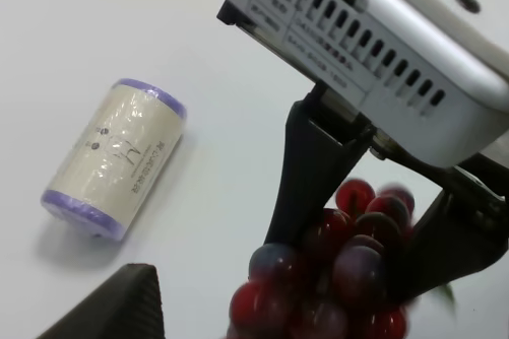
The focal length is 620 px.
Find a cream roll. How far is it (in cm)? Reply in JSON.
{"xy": [114, 157], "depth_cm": 46.2}
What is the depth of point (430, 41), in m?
0.12
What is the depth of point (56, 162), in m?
0.52
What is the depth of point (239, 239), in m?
0.48
